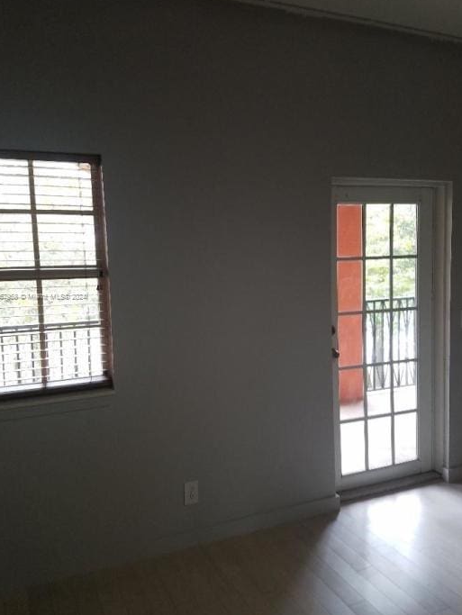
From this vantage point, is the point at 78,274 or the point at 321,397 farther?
the point at 321,397

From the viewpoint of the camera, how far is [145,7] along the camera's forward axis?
91.6 inches

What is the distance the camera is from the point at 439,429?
3.41 meters

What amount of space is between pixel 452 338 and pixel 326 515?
4.76 feet

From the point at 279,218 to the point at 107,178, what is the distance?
3.14 feet

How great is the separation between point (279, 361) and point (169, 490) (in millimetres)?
916

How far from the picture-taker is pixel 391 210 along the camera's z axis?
3.10 meters

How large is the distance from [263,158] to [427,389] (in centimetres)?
198

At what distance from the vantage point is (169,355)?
8.33ft

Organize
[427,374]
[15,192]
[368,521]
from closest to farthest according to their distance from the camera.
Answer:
[15,192] < [368,521] < [427,374]

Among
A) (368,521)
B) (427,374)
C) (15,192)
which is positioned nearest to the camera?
(15,192)

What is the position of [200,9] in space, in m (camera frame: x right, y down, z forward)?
(-0.16, -1.51, 2.42)

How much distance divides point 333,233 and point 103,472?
1.87 metres

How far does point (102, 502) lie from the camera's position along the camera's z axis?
8.10 ft

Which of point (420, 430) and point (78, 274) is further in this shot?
point (420, 430)

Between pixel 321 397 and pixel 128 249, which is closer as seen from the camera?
pixel 128 249

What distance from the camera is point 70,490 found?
2.41 m

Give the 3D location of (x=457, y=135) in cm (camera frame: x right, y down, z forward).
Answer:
(150, -114, 316)

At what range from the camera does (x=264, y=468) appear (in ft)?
9.23

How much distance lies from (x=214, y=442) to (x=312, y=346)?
80 centimetres

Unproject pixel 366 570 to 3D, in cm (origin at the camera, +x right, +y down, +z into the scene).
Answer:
(67, 130, 241)

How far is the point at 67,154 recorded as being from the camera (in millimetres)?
2276

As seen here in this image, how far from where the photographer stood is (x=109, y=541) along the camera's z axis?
250 centimetres
